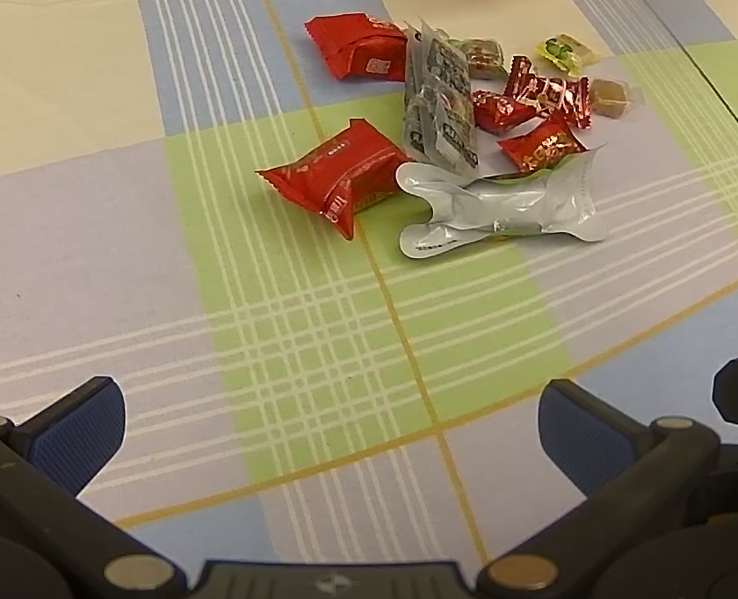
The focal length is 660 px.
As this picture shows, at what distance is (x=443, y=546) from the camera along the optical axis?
247 millimetres

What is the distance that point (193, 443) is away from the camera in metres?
0.249

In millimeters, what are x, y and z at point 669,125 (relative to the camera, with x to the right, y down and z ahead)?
(194, -107, 379)

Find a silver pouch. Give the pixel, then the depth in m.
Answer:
(502,211), 0.299 m

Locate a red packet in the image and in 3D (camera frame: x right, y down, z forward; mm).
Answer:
[336, 177], at (-14, -52, 279)

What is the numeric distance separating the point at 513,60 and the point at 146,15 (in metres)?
0.217

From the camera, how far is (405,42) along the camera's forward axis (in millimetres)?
337

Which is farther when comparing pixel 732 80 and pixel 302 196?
pixel 732 80

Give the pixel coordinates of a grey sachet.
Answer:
[441, 108]

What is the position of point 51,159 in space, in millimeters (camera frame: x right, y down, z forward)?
(-156, -66, 291)

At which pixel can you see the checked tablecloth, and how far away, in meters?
(41, 108), 0.302 meters

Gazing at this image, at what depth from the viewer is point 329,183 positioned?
10.97 inches

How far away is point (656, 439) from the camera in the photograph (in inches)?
3.78

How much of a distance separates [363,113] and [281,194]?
8.4cm

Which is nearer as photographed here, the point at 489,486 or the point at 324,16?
the point at 489,486

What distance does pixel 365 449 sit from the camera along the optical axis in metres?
0.261

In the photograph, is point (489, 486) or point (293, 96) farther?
point (293, 96)

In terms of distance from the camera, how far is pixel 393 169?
0.293 m

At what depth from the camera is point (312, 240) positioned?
298 mm

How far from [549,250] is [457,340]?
0.236 ft
